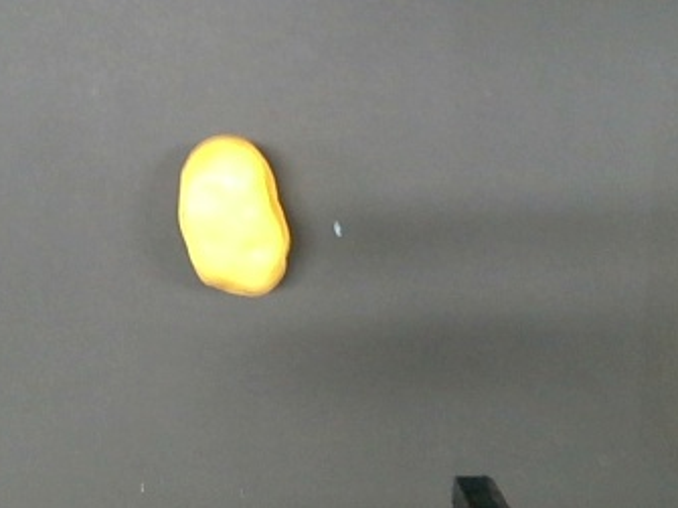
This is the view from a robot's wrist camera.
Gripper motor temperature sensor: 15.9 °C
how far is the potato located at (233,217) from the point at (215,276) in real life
3.9 cm
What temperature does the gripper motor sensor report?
The gripper motor sensor reports a temperature of 15.9 °C.
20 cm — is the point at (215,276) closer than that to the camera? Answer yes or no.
no
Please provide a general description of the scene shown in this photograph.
A smooth, rounded object, bright yellow with orange edges, rests on a plain dark grey surface. A tiny pale speck lies to its right, and part of a dark item is visible at the bottom edge of the image. The remainder of the surface is largely empty, with some soft shadows across it.
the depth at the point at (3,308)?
49.1 cm
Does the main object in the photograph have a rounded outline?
Yes, it does.
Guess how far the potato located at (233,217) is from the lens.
43.5 cm
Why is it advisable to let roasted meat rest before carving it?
Resting allows the juices to redistribute through the meat, so that less liquid is lost when it is carved.
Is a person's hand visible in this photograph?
No, there is no hand visible in the photograph.
